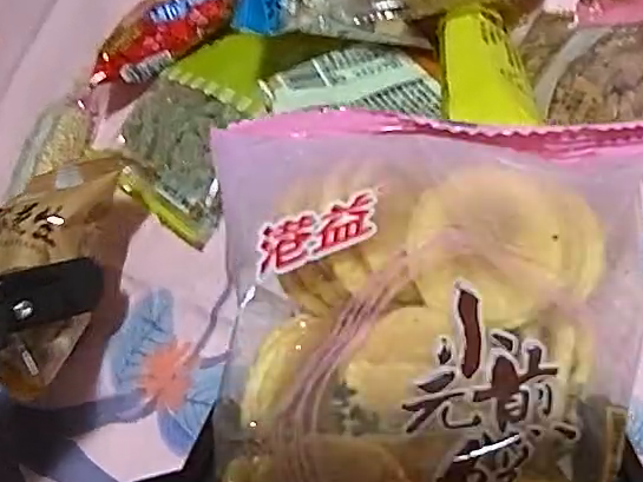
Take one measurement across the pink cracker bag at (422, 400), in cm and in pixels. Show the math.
Real size ≈ 6.0 cm
Endpoints: (221, 396), (626, 405)
Size in pixels = √((626 - 221)² + (405 - 396)²) = 405 px
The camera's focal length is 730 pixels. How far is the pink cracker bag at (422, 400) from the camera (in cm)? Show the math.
Distance = focal length · real size / size in pixels = 730 · 6.0 / 405 = 10.8 cm
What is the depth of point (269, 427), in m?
0.101
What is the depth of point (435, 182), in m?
0.113
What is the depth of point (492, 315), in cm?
10.1
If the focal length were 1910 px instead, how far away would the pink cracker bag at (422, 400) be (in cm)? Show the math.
Distance = focal length · real size / size in pixels = 1910 · 6.0 / 405 = 28.3 cm
